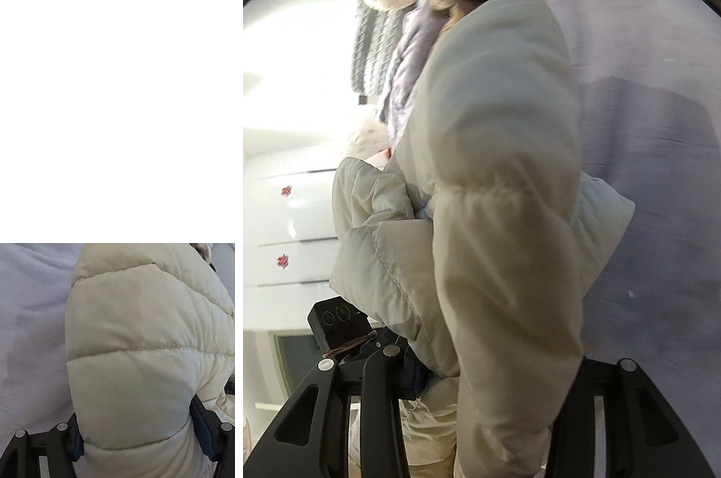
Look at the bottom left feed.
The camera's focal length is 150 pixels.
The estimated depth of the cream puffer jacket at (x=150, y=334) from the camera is 78 mm.
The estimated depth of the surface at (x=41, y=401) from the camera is 151 mm.
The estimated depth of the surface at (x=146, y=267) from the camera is 75 mm.
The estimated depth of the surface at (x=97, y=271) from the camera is 80 mm.
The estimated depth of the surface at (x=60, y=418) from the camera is 160 mm.
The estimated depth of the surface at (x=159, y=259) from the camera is 77 mm.
